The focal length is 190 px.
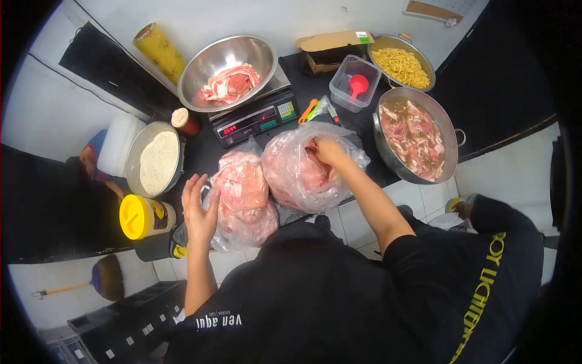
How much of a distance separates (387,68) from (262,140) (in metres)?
0.694

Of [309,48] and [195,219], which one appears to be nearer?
[195,219]

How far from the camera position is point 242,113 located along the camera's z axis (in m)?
0.657

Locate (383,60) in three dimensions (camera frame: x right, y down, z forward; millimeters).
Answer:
(499, -613, 661)

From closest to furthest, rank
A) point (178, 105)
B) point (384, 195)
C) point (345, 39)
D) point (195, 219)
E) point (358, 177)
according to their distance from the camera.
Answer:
point (195, 219), point (384, 195), point (358, 177), point (345, 39), point (178, 105)

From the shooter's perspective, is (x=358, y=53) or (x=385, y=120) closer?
(x=385, y=120)

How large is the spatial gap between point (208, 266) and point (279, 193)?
12.02 inches

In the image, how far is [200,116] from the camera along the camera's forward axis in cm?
76.0

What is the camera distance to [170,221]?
666 mm

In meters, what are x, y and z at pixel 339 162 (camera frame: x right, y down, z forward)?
(0.142, -0.054, 0.445)

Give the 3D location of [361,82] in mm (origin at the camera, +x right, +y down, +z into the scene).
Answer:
(358, -460, 688)

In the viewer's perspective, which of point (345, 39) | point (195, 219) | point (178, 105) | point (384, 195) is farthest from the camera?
point (178, 105)

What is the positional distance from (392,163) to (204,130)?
78.9cm

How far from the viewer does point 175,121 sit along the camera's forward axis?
0.646 meters

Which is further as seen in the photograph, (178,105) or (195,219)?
(178,105)

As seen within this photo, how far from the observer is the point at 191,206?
31.6 centimetres

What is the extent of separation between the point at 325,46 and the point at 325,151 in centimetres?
45.5

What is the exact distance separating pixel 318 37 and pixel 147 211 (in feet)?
2.972

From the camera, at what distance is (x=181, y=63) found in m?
0.555

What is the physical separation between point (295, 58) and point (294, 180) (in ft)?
2.222

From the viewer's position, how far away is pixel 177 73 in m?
0.569

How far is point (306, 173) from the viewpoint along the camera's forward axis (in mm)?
521

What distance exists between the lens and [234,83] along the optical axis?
595 millimetres
